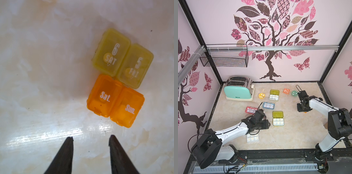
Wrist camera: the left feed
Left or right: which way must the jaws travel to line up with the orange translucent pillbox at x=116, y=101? Right.
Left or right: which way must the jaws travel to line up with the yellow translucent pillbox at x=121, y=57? Right.
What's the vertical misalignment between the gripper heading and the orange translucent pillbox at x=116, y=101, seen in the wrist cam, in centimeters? 1.4 centimeters up.
